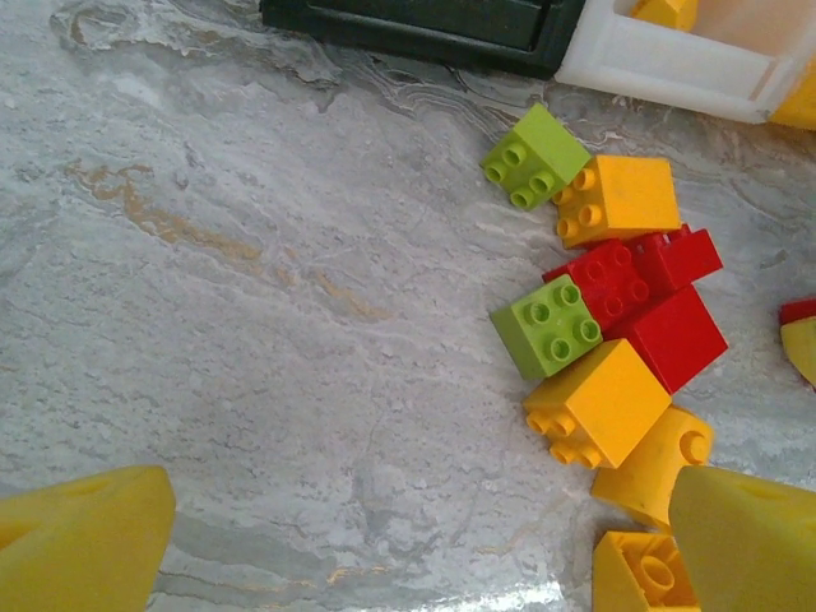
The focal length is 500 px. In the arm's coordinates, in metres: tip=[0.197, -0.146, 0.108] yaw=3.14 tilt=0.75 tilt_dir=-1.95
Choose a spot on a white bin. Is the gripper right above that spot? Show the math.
White bin: pixel (735, 66)
Where the gripper would land: (336, 463)
Error right in the picture ≈ 0.170 m
Error up in the picture ≈ 0.172 m
Picture right, in the arm's axes = (cos(yaw), sin(yaw)) = (cos(3.14), sin(3.14)) = (-1.000, 0.002)
Picture up, in the arm's axes = (-sin(yaw), cos(yaw)) = (-0.002, -1.000)
Move = error right * picture right + error up * picture up = 0.170 * (-1.000, 0.002) + 0.172 * (-0.002, -1.000) = (-0.170, -0.172) m
New position = tip + move = (0.197, -0.146) + (-0.170, -0.172) = (0.027, -0.318) m
Distance to move = sqrt((-0.170)^2 + (-0.172)^2) = 0.242 m
Lined up (within 0.02 m)? 0.242 >= 0.02, so no
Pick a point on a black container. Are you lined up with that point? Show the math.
Black container: pixel (519, 37)
Where the gripper would land: (336, 463)
Error right in the picture ≈ 0.061 m
Error up in the picture ≈ 0.163 m
Picture right, in the arm's axes = (cos(yaw), sin(yaw)) = (cos(3.14), sin(3.14)) = (-1.000, 0.002)
Picture up, in the arm's axes = (-sin(yaw), cos(yaw)) = (-0.002, -1.000)
Move = error right * picture right + error up * picture up = 0.061 * (-1.000, 0.002) + 0.163 * (-0.002, -1.000) = (-0.061, -0.163) m
New position = tip + move = (0.197, -0.146) + (-0.061, -0.163) = (0.136, -0.309) m
Distance to move = sqrt((-0.061)^2 + (-0.163)^2) = 0.174 m
Lined up (within 0.02 m)? 0.174 >= 0.02, so no
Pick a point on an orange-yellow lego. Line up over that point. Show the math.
Orange-yellow lego: pixel (596, 408)
Where the gripper would land: (336, 463)
Error right in the picture ≈ 0.089 m
Error up in the picture ≈ 0.018 m
Picture right, in the arm's axes = (cos(yaw), sin(yaw)) = (cos(3.14), sin(3.14)) = (-1.000, 0.002)
Picture up, in the arm's axes = (-sin(yaw), cos(yaw)) = (-0.002, -1.000)
Move = error right * picture right + error up * picture up = 0.089 * (-1.000, 0.002) + 0.018 * (-0.002, -1.000) = (-0.089, -0.018) m
New position = tip + move = (0.197, -0.146) + (-0.089, -0.018) = (0.108, -0.164) m
Distance to move = sqrt((-0.089)^2 + (-0.018)^2) = 0.091 m
Already lined up (within 0.02 m)? 0.091 >= 0.02, so no
